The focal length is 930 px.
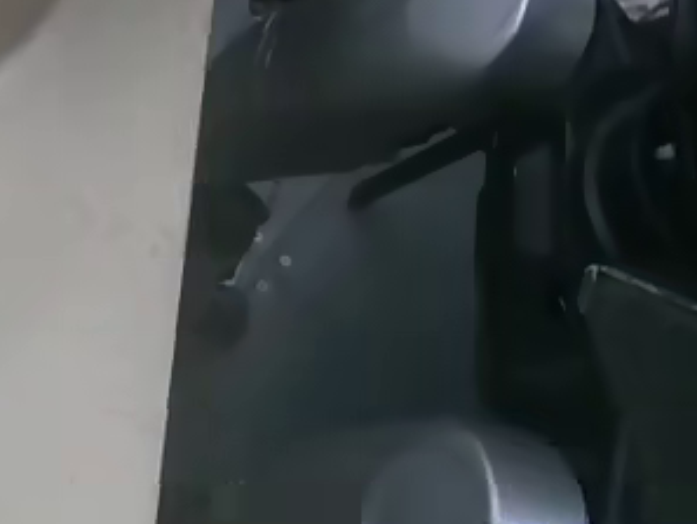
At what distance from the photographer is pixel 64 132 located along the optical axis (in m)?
0.292

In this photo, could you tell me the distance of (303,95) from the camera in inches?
21.43

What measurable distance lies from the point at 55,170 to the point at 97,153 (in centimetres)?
1.5

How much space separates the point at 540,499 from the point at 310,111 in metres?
0.265

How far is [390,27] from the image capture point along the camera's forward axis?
49.2 centimetres

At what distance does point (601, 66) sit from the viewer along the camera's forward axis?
44.5cm

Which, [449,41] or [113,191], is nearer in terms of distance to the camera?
[113,191]

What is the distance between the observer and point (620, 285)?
0.355 feet

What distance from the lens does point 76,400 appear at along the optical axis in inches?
10.48

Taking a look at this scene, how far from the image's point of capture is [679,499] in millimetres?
88

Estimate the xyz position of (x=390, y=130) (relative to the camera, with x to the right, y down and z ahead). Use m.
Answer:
(0.022, -0.074, 0.523)

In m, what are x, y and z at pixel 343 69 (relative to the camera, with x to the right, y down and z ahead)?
(-0.003, -0.108, 0.518)

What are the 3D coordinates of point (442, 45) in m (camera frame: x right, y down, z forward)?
(0.046, -0.109, 0.472)

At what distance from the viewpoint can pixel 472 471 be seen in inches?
14.95

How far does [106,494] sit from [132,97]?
0.419 feet

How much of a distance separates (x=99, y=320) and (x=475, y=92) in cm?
26.2

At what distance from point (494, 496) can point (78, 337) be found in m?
0.182

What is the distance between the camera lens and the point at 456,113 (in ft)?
1.607

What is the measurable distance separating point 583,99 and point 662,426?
0.353m
